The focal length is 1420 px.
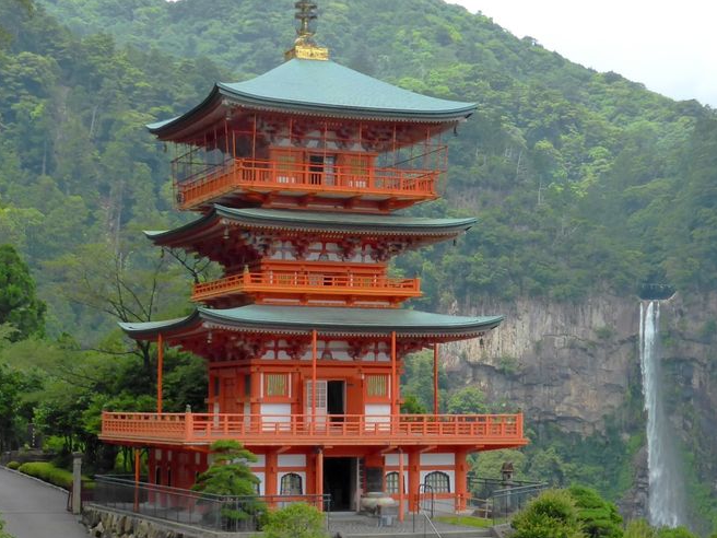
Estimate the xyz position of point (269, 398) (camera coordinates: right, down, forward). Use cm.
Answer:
(-218, 318, 3520)

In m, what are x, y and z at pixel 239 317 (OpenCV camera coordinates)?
(-2.78, 1.14, 33.69)

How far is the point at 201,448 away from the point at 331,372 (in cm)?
389

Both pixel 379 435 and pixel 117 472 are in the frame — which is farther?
pixel 117 472

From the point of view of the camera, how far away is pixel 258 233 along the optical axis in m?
36.0

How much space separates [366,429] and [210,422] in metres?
3.72

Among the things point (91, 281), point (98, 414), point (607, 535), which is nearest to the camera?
point (607, 535)

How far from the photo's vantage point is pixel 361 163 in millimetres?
37511

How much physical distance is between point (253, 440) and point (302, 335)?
3105mm

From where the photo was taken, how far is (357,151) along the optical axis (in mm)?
37389

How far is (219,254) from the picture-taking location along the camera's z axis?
3855 centimetres

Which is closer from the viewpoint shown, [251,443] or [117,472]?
[251,443]

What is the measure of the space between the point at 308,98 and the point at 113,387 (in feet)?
44.6

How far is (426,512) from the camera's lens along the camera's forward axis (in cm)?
3387

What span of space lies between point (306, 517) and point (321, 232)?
9006 mm

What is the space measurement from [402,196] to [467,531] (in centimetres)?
941

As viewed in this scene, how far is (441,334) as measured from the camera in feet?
116

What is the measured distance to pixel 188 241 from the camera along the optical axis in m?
38.4

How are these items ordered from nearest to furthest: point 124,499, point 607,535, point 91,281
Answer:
point 607,535 < point 124,499 < point 91,281

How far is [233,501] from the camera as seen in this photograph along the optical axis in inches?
1199

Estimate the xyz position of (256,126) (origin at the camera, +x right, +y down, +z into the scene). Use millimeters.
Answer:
(-2596, -3634, 36437)

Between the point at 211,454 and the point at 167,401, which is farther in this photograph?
the point at 167,401

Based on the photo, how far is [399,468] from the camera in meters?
34.7
